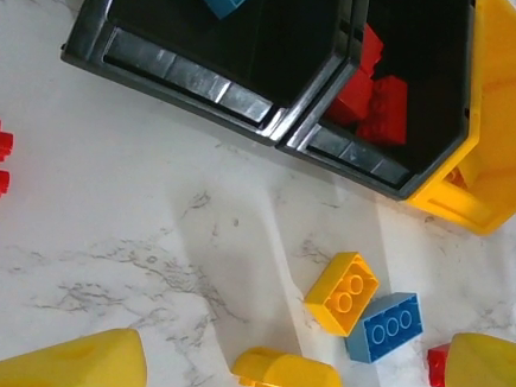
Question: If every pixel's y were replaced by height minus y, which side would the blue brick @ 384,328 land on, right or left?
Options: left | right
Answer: right

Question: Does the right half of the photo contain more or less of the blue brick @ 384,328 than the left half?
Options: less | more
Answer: more

